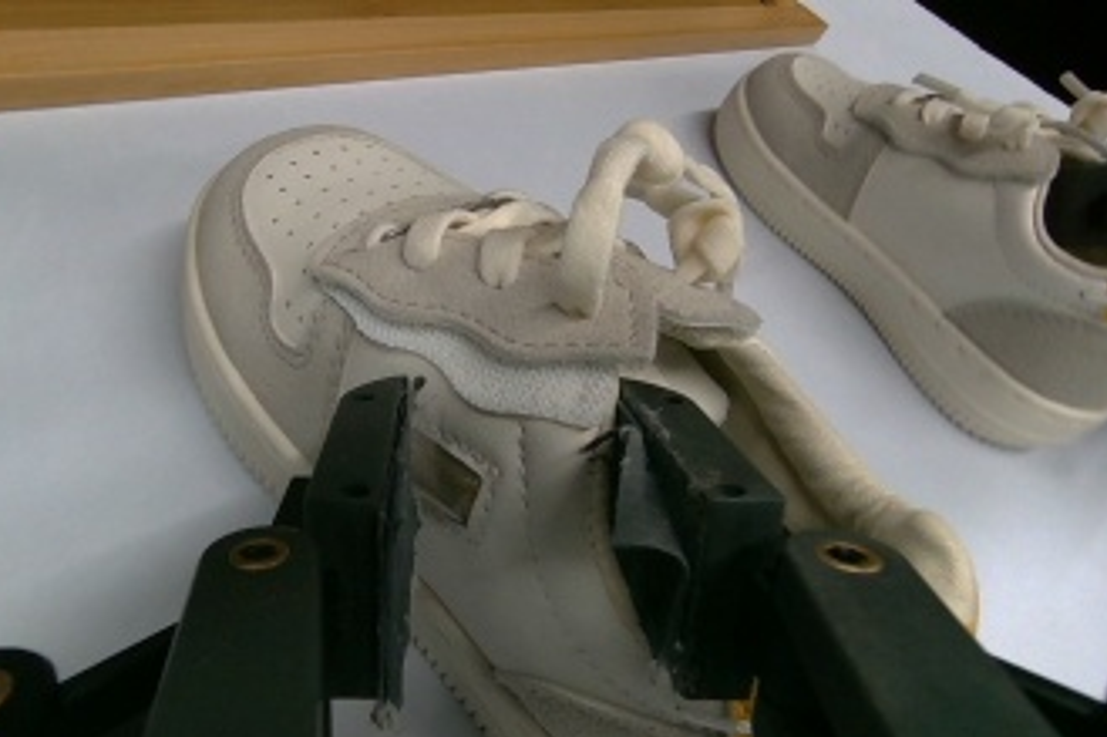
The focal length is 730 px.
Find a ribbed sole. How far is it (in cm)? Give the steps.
Position in the image: (967, 385)
Opposite edges: (713, 133), (1062, 441)
Apparent span = √((1062 - 713)² + (441 - 133)²) = 465 px
Real span ≈ 15.3 cm
Distance from the camera = focal length · real span / apparent span = 730 · 15.3 / 465 = 24.0 cm
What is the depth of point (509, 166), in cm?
23.6
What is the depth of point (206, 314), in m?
0.136
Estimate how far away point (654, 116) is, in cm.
28.2
